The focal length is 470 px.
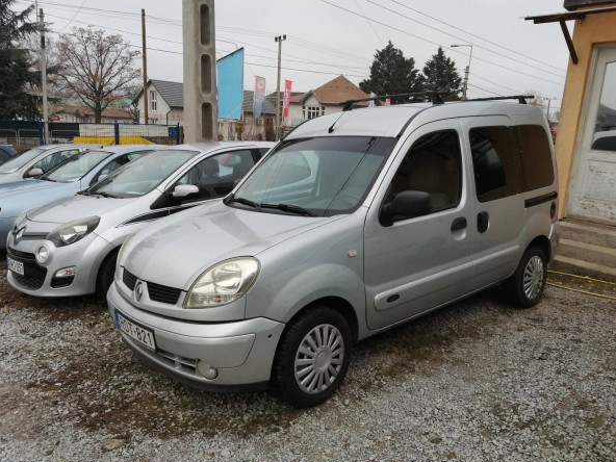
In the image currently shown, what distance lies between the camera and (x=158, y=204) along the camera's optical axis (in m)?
4.87

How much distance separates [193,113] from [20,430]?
799 centimetres

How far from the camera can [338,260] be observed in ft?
9.62

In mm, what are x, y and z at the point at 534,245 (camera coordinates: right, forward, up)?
(2223, 4659, -138)

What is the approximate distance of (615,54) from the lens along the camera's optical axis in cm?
616

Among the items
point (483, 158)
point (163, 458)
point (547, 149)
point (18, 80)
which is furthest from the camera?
point (18, 80)

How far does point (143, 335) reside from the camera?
9.37 feet

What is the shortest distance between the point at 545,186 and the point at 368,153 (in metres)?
2.23

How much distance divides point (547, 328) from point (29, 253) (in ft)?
16.0

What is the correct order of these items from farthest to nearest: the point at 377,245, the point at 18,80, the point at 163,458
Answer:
the point at 18,80 → the point at 377,245 → the point at 163,458

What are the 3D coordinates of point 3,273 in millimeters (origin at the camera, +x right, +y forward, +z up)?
(-3678, 5688, -509)

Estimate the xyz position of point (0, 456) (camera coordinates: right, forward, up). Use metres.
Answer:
(-1.68, 2.57, -1.23)

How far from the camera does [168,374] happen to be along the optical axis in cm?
278

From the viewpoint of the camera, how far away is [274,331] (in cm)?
268

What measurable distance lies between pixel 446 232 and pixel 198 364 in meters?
2.05

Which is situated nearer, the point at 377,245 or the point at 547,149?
the point at 377,245

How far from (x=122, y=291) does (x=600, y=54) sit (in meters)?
6.59

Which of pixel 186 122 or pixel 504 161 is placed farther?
pixel 186 122

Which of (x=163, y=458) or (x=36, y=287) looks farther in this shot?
(x=36, y=287)

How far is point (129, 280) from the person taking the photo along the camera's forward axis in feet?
10.3

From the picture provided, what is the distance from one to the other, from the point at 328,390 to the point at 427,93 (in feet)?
8.31

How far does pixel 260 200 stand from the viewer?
362 centimetres

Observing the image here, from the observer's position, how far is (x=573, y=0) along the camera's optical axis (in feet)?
20.3
